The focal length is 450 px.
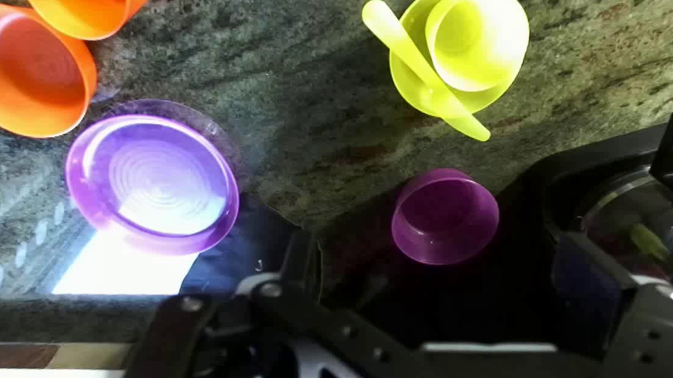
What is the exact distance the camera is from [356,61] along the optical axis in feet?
1.467

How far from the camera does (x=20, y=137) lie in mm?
497

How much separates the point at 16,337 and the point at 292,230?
0.474 m

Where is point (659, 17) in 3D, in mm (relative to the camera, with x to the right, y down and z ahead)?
(308, -164, 422)

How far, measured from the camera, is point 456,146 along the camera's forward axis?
49.5 cm

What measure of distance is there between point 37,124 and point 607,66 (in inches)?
22.40

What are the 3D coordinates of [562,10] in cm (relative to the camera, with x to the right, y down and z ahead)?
(21.3, -16.8, 42.0)

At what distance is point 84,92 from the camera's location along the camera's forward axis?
18.13 inches

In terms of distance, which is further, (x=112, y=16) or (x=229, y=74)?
(x=229, y=74)

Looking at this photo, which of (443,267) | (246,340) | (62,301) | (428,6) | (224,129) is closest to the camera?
(246,340)

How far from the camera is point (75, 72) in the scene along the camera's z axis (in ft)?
1.482

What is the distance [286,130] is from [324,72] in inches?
3.04

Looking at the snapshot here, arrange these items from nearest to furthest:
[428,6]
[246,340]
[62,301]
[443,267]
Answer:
[246,340] < [428,6] < [443,267] < [62,301]

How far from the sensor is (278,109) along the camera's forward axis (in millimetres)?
475

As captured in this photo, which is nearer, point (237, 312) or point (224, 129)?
point (237, 312)

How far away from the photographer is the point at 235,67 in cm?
45.2

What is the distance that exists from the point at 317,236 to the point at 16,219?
1.207 feet

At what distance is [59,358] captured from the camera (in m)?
0.661

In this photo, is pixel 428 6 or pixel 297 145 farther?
pixel 297 145

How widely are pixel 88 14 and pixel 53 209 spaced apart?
0.890ft

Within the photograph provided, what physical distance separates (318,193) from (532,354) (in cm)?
44.1

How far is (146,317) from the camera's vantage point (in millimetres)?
649

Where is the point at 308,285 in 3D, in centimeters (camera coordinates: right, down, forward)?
(-0.8, 2.9, 13.4)
